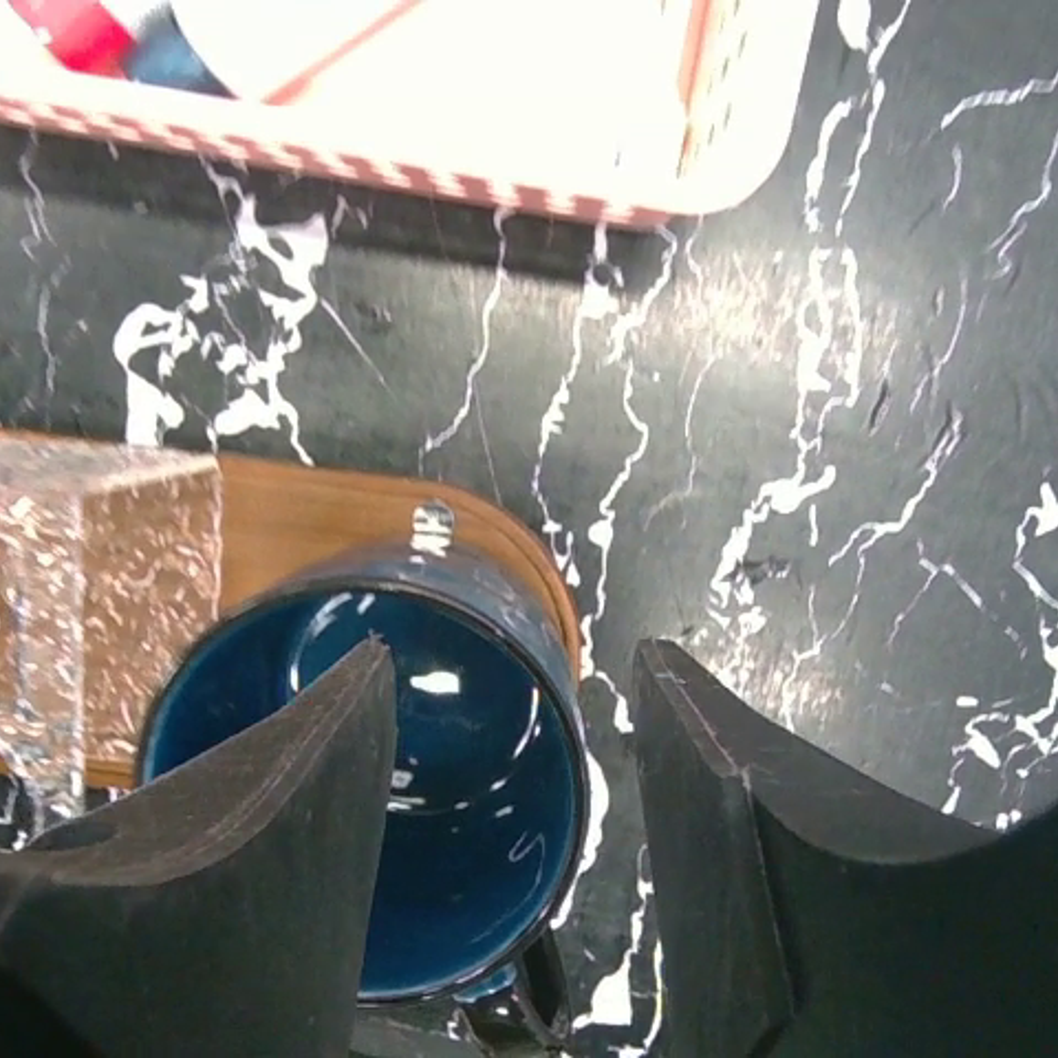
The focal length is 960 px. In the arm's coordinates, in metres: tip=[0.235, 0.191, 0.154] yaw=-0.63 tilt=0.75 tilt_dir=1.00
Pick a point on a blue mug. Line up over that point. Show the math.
Blue mug: pixel (488, 787)
Where the gripper would land: (494, 606)
Offset right in the picture ~ -0.008 m
Offset up in the picture ~ -0.063 m
Picture right, in the arm's axes = (cos(yaw), sin(yaw)) = (cos(-0.63), sin(-0.63)) = (0.808, -0.589)
Picture up, in the arm's axes = (-sin(yaw), cos(yaw)) = (0.589, 0.808)
Move = offset right * picture right + offset up * picture up = -0.008 * (0.808, -0.589) + (-0.063) * (0.589, 0.808) = (-0.044, -0.046) m
New position = tip + move = (0.235, 0.191) + (-0.044, -0.046) = (0.191, 0.145) m
Length of the move = sqrt((-0.044)**2 + (-0.046)**2) = 0.064 m
Lined up to begin with (within 0.02 m)? 0.064 >= 0.02, so no
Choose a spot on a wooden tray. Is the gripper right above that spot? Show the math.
Wooden tray: pixel (307, 512)
Where the gripper would land: (494, 606)
Offset right in the picture ~ -0.058 m
Offset up in the picture ~ 0.011 m
Picture right, in the arm's axes = (cos(yaw), sin(yaw)) = (cos(-0.63), sin(-0.63)) = (0.808, -0.589)
Picture up, in the arm's axes = (-sin(yaw), cos(yaw)) = (0.589, 0.808)
Move = offset right * picture right + offset up * picture up = -0.058 * (0.808, -0.589) + 0.011 * (0.589, 0.808) = (-0.040, 0.043) m
New position = tip + move = (0.235, 0.191) + (-0.040, 0.043) = (0.195, 0.234) m
Length of the move = sqrt((-0.040)**2 + 0.043**2) = 0.059 m
Lined up (within 0.02 m)? 0.059 >= 0.02, so no
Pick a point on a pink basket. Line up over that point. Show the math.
Pink basket: pixel (741, 76)
Where the gripper would land: (494, 606)
Offset right in the picture ~ 0.050 m
Offset up in the picture ~ 0.107 m
Picture right, in the arm's axes = (cos(yaw), sin(yaw)) = (cos(-0.63), sin(-0.63)) = (0.808, -0.589)
Picture up, in the arm's axes = (-sin(yaw), cos(yaw)) = (0.589, 0.808)
Move = offset right * picture right + offset up * picture up = 0.050 * (0.808, -0.589) + 0.107 * (0.589, 0.808) = (0.103, 0.057) m
New position = tip + move = (0.235, 0.191) + (0.103, 0.057) = (0.338, 0.248) m
Length of the move = sqrt(0.103**2 + 0.057**2) = 0.118 m
Lined up to begin with (within 0.02 m)? 0.118 >= 0.02, so no
